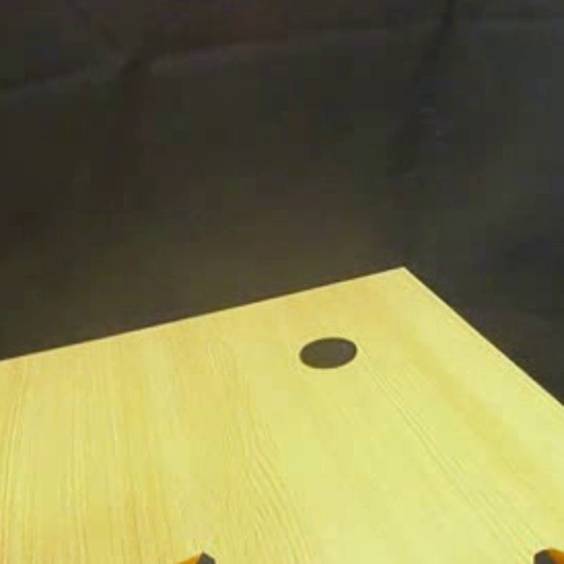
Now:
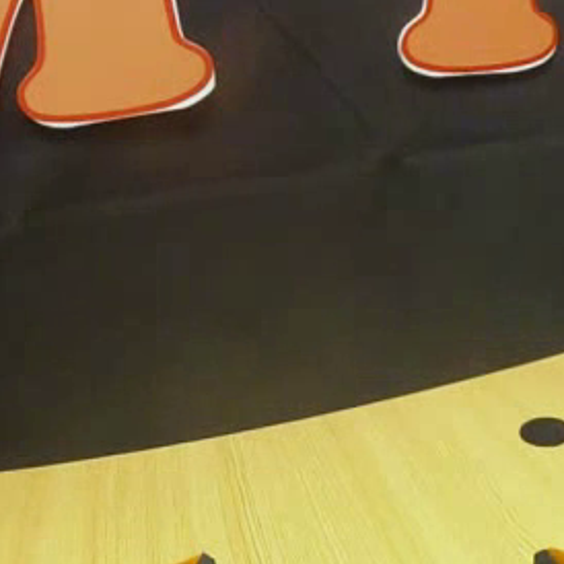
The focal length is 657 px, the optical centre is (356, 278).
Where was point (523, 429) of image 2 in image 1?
[305, 349]
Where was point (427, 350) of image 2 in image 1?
[201, 267]
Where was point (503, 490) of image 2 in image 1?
[264, 414]
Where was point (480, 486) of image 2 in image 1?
[243, 408]
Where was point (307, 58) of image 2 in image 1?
out of view
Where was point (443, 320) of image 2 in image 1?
[213, 234]
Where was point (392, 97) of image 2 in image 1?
[130, 4]
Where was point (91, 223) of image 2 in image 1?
out of view
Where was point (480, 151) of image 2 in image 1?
[231, 55]
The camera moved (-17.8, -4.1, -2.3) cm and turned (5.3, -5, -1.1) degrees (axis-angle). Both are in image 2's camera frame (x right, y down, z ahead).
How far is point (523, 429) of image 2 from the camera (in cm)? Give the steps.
In image 1: (305, 349)
Lens distortion: too large to triangulate
Estimated depth: about 66.6 cm
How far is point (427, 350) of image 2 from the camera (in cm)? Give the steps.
In image 1: (201, 267)
Lens distortion: too large to triangulate
Estimated depth: about 70.3 cm
